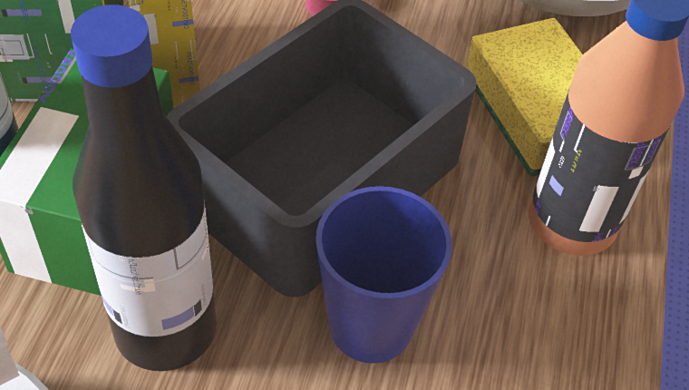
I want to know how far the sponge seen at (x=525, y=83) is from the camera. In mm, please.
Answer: 645 mm
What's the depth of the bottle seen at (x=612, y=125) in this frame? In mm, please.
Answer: 512 mm
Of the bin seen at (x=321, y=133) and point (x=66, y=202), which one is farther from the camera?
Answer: The bin seen at (x=321, y=133)
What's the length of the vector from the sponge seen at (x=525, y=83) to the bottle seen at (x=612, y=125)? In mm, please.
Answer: 140 mm
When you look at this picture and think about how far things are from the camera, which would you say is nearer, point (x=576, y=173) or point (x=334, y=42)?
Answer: Point (x=576, y=173)
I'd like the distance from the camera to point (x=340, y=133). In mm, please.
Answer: 654 mm
